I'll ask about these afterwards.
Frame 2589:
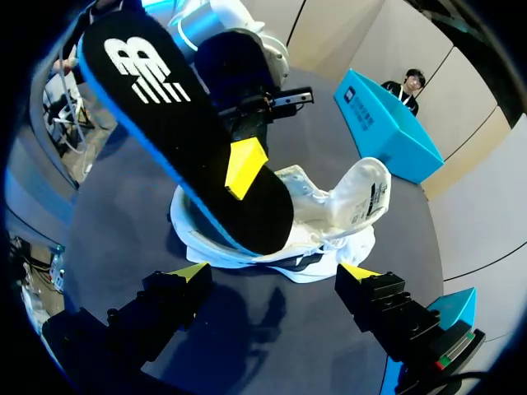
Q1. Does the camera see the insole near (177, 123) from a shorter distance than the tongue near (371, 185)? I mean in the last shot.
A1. yes

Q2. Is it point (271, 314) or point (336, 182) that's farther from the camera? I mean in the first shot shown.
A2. The farther one is point (336, 182).

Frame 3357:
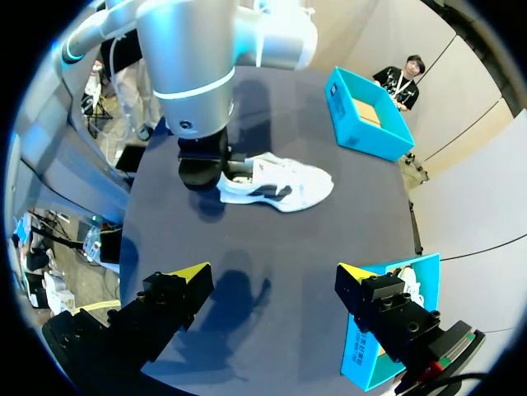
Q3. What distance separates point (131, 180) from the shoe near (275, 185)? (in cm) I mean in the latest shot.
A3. Straight line: 102.0 cm.

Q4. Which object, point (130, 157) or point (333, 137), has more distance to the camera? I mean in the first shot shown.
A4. Point (333, 137).

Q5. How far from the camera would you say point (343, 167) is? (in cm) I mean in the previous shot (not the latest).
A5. I'd say 37.1 cm.

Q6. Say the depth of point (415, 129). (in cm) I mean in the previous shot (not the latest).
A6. Roughly 45.4 cm from the viewpoint.

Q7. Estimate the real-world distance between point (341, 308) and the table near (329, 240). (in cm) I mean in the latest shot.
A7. About 20.4 cm.

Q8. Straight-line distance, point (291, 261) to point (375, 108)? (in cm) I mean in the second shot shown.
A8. Just about 84.9 cm.

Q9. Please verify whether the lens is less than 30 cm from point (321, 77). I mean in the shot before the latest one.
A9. no

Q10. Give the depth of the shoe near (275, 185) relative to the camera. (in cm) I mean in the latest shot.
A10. I'd estimate 36.5 cm.

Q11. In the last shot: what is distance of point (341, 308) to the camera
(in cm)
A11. I'd say 38.9 cm.

